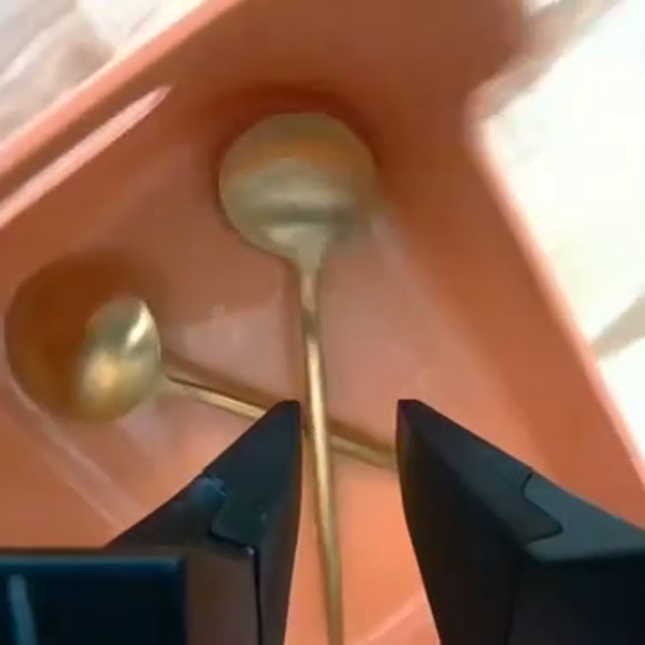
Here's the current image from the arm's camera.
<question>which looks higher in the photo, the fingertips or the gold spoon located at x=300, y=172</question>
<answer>the gold spoon located at x=300, y=172</answer>
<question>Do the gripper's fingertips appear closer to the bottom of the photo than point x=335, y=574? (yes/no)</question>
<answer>no</answer>
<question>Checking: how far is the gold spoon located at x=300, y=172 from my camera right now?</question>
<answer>about 14.0 centimetres</answer>
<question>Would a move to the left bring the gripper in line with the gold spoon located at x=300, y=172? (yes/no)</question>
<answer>yes</answer>
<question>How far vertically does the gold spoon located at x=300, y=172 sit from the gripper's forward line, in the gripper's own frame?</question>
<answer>4.3 centimetres up</answer>
